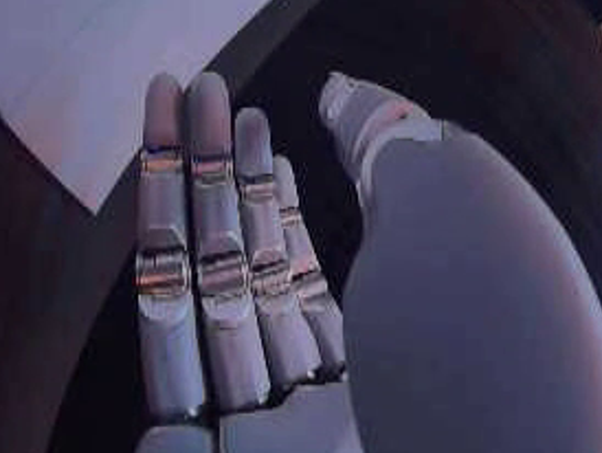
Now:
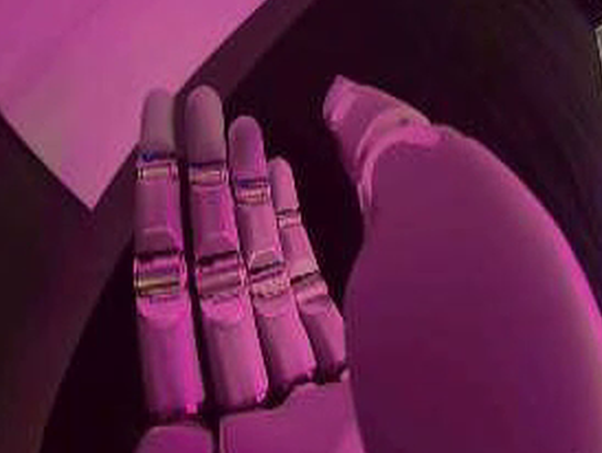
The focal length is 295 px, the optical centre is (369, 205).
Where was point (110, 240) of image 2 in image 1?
[114, 246]
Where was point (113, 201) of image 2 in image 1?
[116, 205]
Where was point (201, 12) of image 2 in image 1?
[200, 17]
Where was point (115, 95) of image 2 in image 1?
[116, 100]
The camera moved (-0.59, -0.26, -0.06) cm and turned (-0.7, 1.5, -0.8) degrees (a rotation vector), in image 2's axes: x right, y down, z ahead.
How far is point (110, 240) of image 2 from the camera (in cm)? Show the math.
Match in image 1: (114, 246)
Lens distortion: too large to triangulate
Depth by eye ≈ 20.8 cm
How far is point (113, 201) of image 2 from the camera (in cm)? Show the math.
Match in image 1: (116, 205)
Lens distortion: too large to triangulate
Depth by eye ≈ 19.0 cm
